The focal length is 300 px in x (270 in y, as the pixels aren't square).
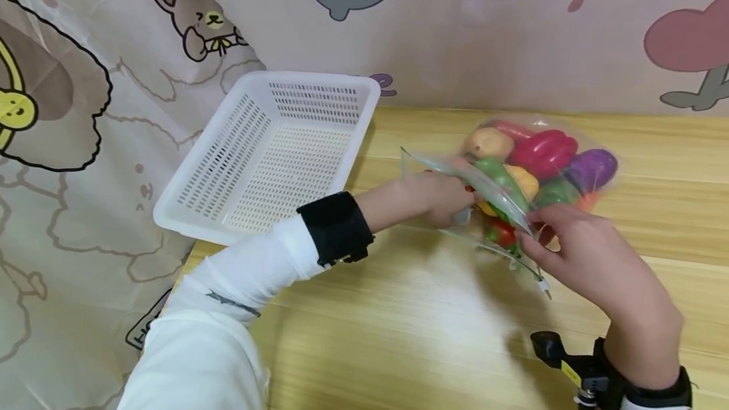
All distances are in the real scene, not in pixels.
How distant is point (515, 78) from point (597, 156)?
17.8 centimetres

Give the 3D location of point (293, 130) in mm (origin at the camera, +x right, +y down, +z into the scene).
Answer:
(-139, -161, 604)

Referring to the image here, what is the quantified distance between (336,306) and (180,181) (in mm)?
319

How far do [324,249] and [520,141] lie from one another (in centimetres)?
36.4

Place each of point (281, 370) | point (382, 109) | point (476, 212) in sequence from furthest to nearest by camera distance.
point (382, 109), point (476, 212), point (281, 370)

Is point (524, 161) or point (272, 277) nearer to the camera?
point (272, 277)

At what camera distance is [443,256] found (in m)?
0.447

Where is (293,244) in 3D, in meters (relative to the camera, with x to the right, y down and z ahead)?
(-0.062, 0.038, 0.263)

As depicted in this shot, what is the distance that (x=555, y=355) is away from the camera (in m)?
0.292

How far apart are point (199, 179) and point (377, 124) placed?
1.101ft

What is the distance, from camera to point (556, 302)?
393mm

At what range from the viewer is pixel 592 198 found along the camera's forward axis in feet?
1.305

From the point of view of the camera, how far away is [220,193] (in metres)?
0.531

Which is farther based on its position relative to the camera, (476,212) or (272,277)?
(476,212)

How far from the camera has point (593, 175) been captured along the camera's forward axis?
0.395m

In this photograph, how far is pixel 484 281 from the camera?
422 millimetres

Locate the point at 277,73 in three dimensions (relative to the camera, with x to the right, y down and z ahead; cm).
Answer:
(-15.5, -25.9, 55.6)

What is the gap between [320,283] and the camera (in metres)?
0.454

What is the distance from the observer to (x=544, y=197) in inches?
15.53

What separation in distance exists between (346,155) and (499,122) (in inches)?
10.53

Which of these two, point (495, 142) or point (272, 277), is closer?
point (272, 277)

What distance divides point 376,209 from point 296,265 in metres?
0.091

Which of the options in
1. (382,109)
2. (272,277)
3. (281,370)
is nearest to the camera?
(272,277)
